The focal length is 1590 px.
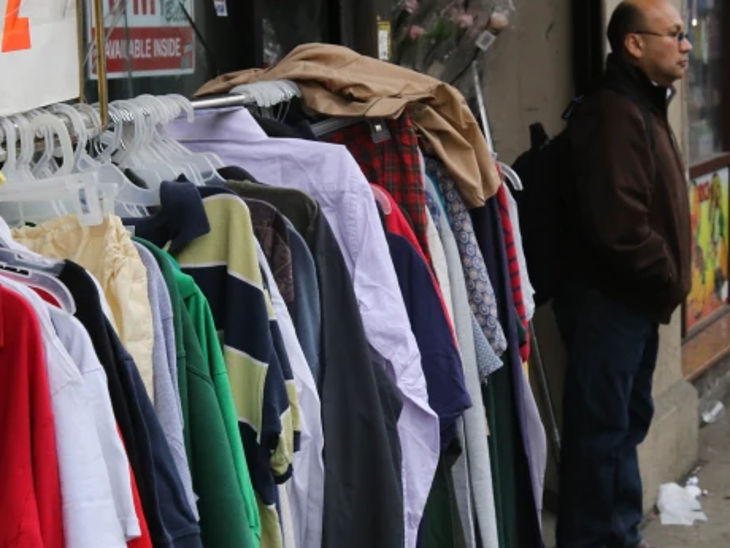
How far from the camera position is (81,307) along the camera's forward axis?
8.75ft

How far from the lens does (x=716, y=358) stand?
310 inches

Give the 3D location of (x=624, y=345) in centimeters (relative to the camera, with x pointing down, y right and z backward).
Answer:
(25, 90, -548)

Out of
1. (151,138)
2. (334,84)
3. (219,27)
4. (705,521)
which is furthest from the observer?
(705,521)

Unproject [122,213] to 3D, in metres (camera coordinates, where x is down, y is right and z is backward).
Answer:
(-0.12, -0.48, -3.17)

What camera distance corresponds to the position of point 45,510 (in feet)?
8.19

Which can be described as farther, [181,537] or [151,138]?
[151,138]

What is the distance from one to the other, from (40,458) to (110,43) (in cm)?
213

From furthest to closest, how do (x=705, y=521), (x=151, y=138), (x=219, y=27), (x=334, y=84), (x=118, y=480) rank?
(x=705, y=521)
(x=219, y=27)
(x=334, y=84)
(x=151, y=138)
(x=118, y=480)

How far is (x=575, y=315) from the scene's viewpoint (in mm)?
5533

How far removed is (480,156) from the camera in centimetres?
422

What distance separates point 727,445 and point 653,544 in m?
1.41

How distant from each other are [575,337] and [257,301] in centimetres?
264

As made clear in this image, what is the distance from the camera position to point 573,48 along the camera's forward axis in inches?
244

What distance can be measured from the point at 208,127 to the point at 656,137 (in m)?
2.15

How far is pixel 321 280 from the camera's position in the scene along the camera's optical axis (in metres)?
3.41

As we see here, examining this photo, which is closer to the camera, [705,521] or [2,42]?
[2,42]

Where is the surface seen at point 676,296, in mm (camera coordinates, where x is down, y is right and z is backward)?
(77, 1079, -5451)

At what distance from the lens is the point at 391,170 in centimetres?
403

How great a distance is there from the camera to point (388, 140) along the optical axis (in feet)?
13.2

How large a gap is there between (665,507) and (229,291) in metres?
3.84

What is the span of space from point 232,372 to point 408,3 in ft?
9.34
